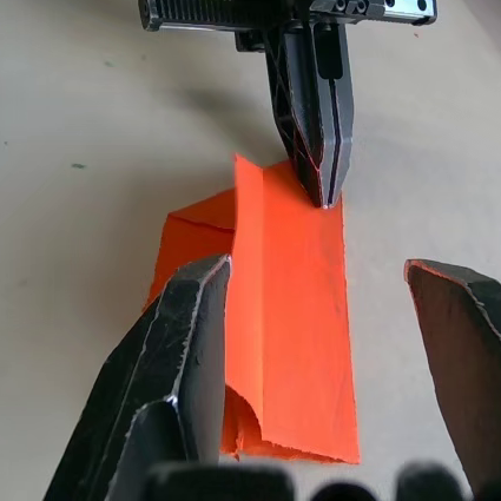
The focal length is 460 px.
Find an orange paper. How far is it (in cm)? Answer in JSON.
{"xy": [289, 386], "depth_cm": 14.8}
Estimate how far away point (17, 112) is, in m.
0.172
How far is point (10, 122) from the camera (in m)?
0.169
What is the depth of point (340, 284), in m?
0.184
